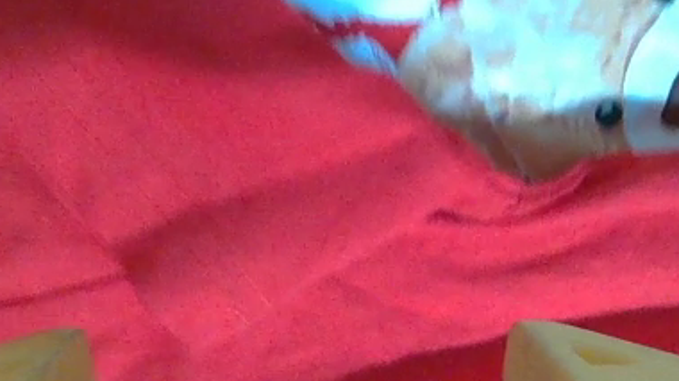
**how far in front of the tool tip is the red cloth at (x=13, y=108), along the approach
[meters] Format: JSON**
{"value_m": 0.06}

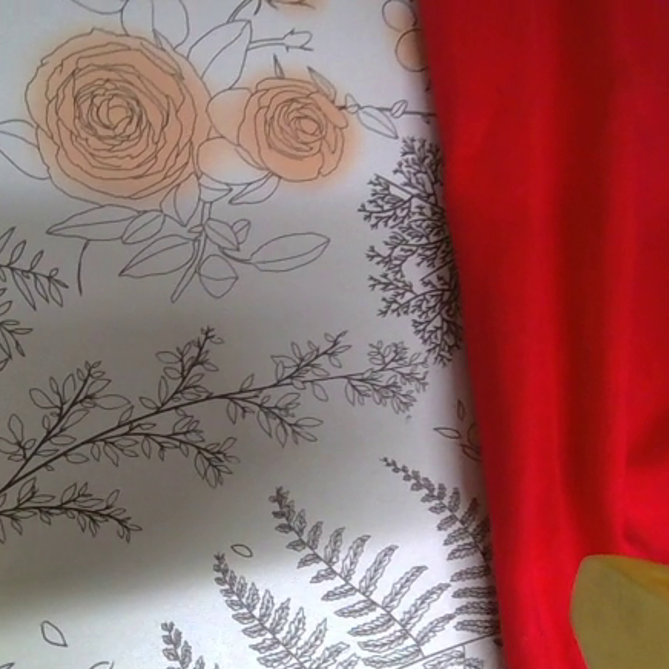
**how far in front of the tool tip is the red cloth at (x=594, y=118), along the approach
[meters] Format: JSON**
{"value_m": 0.10}

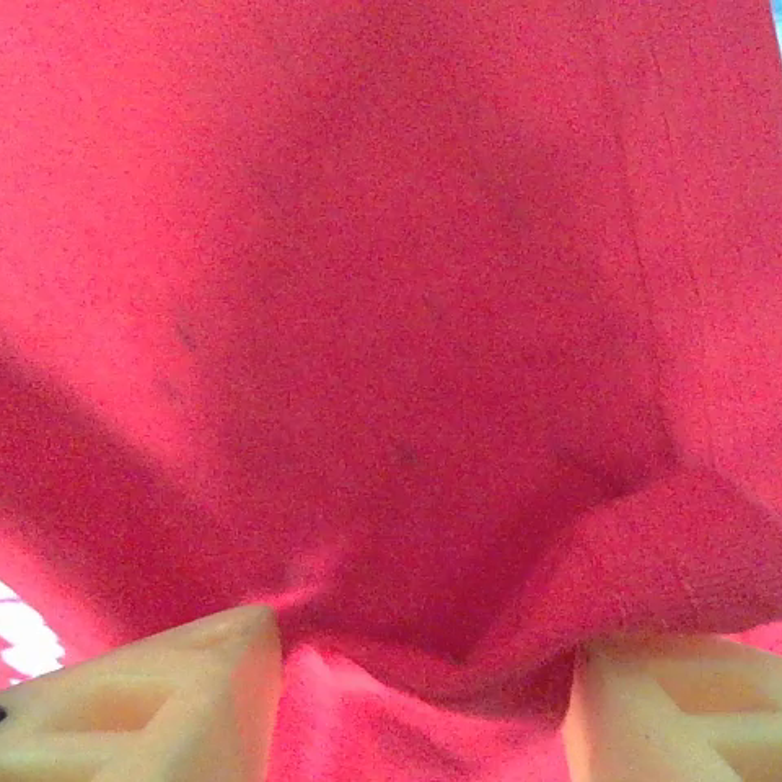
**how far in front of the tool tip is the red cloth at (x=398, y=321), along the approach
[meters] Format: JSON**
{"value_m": 0.02}

